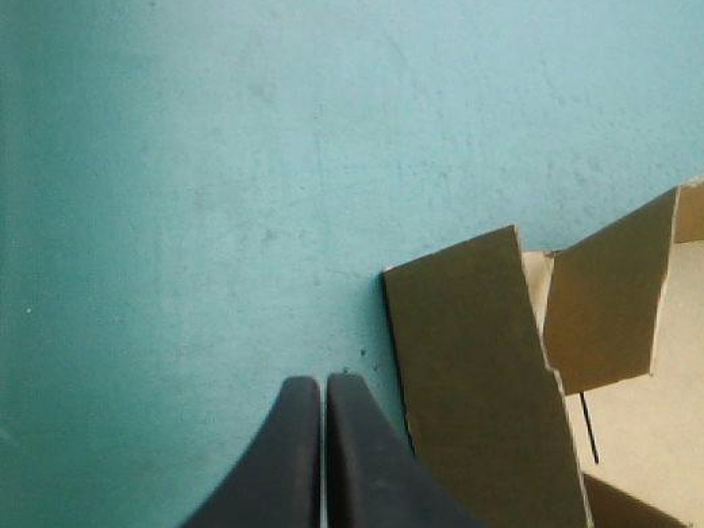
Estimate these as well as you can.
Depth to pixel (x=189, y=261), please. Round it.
About 33 centimetres.

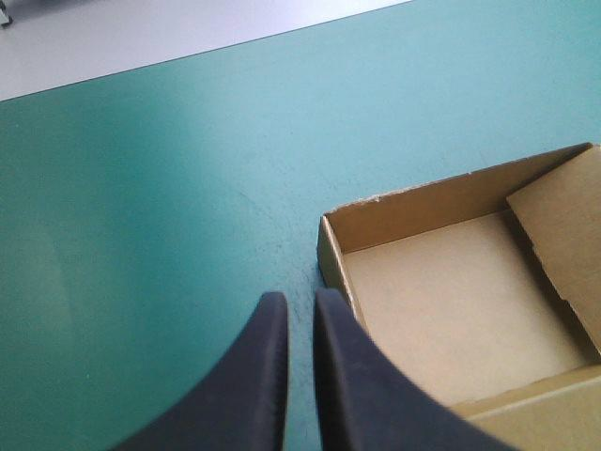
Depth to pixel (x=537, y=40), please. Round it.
About 66 centimetres.

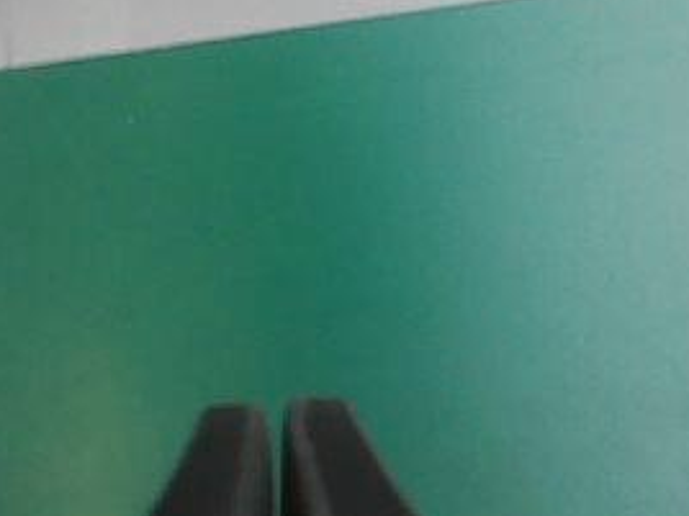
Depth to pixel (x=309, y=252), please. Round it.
About 55 centimetres.

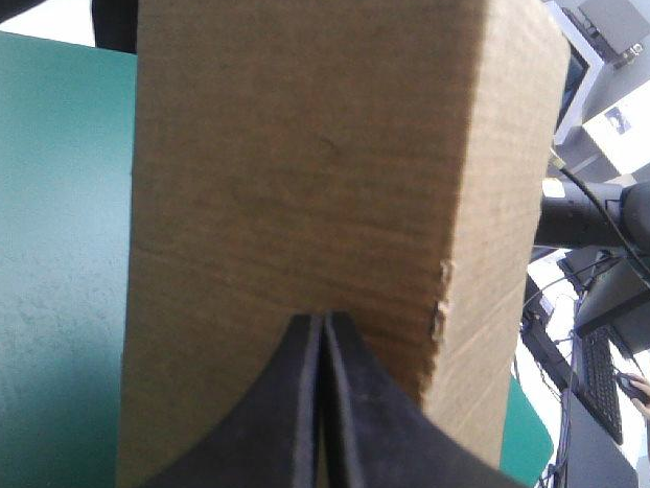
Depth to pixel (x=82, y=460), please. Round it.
About 39 centimetres.

